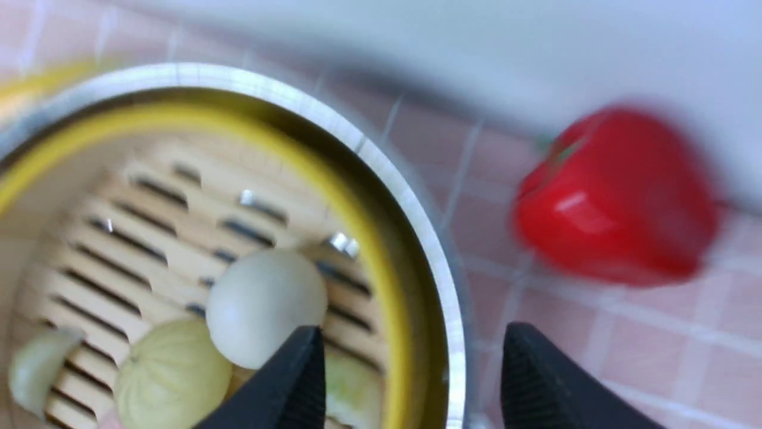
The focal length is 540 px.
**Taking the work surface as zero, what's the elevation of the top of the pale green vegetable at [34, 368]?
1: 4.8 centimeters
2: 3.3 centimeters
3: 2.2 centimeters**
1: 4.8 centimeters

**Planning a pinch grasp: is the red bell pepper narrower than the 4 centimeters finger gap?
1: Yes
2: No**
2: No

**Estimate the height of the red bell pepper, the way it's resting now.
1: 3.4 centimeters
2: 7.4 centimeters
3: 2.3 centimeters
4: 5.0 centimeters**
2: 7.4 centimeters

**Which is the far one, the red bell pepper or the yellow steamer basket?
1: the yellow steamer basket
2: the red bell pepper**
1: the yellow steamer basket

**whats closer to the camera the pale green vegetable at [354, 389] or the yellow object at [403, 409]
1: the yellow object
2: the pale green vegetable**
1: the yellow object

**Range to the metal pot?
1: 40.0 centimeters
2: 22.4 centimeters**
2: 22.4 centimeters

